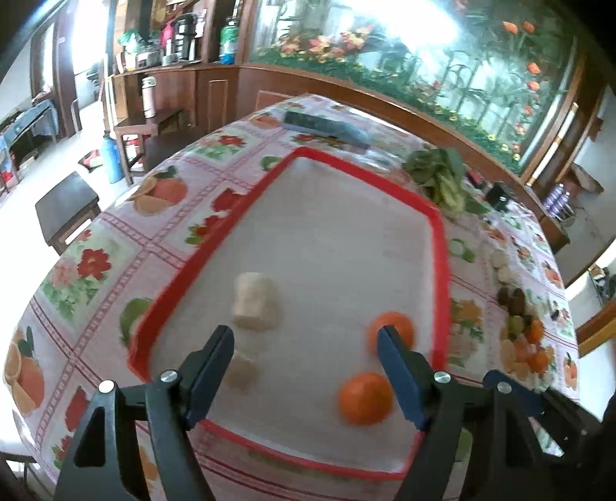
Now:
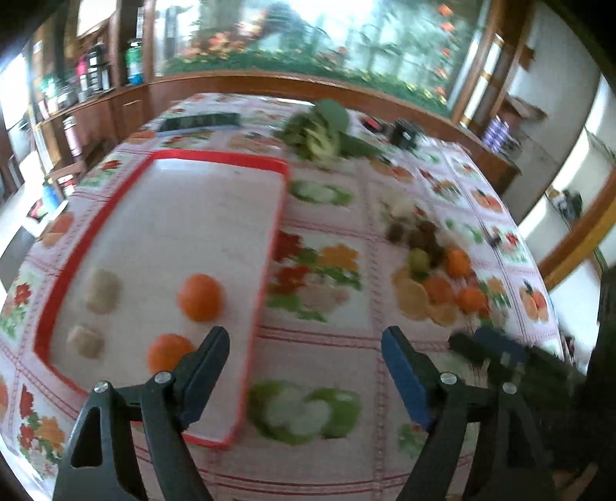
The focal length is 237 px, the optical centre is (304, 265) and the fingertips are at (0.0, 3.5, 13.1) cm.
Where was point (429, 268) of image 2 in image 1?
[520, 332]
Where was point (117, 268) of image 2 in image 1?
[273, 274]
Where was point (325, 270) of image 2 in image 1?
[463, 322]
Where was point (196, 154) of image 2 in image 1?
[345, 166]
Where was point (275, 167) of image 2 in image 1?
[424, 208]
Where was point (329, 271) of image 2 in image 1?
[465, 324]
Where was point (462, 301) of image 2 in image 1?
[533, 363]
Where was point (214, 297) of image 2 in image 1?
[412, 339]
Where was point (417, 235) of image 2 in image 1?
[514, 301]
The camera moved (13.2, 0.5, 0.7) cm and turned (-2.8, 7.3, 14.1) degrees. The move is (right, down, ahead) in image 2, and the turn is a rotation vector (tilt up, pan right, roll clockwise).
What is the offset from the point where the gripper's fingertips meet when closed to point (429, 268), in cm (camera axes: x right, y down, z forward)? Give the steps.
Same point in image 1: (520, 332)
Lens distortion: too large to triangulate
Depth by eye ≈ 25.1 cm
Right of the camera ≈ 14.7 cm
Down from the camera ≈ 0.4 cm
From the fingertips = (right, down, depth) - fingertips = (14.7, 0.4, 25.1) - (0.0, 3.5, 13.1) = (14.7, -3.1, 12.0) cm
Between the fingers? no
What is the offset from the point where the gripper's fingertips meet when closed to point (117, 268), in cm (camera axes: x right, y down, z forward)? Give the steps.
Same point in image 1: (273, 274)
Lens distortion: too large to triangulate
Depth by eye ≈ 17.7 cm
Right of the camera ≈ -18.2 cm
Down from the camera ≈ 0.3 cm
From the fingertips = (right, down, depth) - fingertips = (-18.2, 0.3, 17.7) - (0.0, 3.5, 13.1) = (-18.2, -3.2, 4.6) cm
Between the fingers? no
